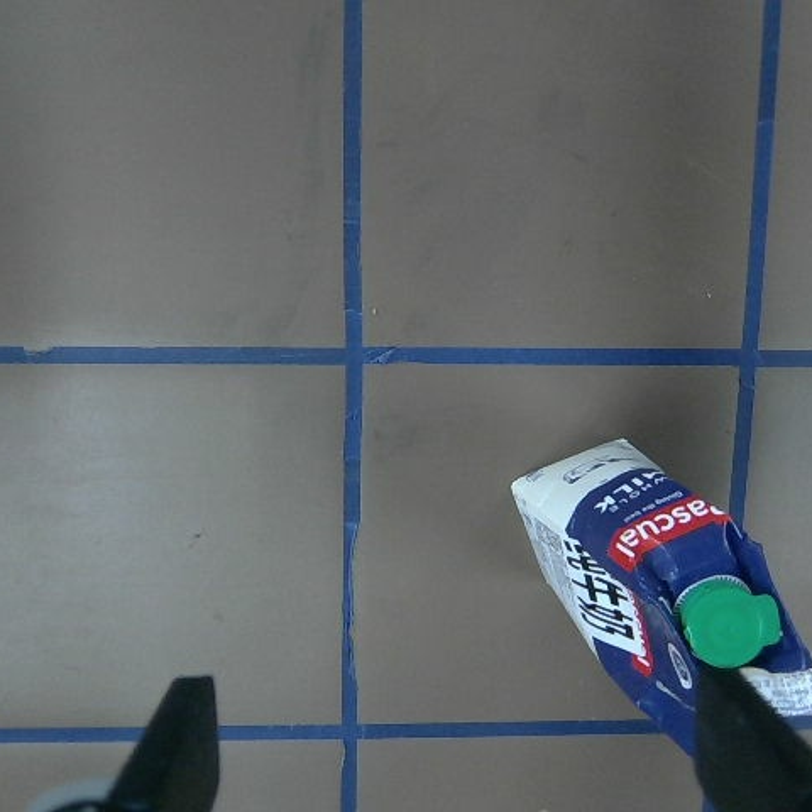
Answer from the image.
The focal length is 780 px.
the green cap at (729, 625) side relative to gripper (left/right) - Right.
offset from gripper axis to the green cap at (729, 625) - 0.11 metres to the right / 0.04 metres down.
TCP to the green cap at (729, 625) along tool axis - 0.13 metres.
